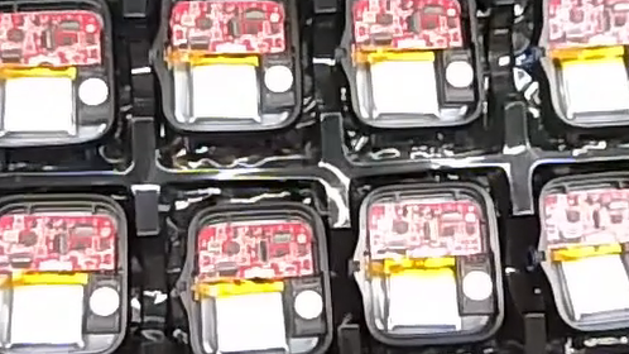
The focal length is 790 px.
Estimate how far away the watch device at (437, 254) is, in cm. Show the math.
Opposite edges: (427, 184), (427, 345)
True span ≈ 4.3 cm
Span in the image = 345 − 184 = 161 px
Depth = focal length × true span / span in the image = 790 × 4.3 / 161 = 21.1 cm
